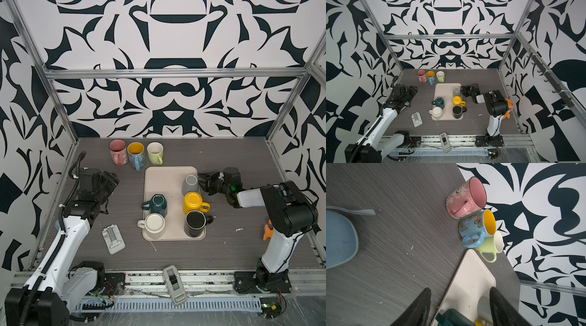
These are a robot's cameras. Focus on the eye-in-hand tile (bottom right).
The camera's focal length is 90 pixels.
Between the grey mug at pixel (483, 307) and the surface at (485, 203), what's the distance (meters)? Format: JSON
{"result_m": 0.372}

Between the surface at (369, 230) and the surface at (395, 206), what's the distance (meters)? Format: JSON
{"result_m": 0.073}

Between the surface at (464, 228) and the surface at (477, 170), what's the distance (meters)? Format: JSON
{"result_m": 0.277}

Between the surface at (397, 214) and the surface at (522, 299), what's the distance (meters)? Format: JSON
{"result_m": 1.030}

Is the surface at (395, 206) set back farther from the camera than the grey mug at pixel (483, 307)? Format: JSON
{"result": false}

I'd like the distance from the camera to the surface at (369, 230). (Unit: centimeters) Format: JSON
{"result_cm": 18.7}

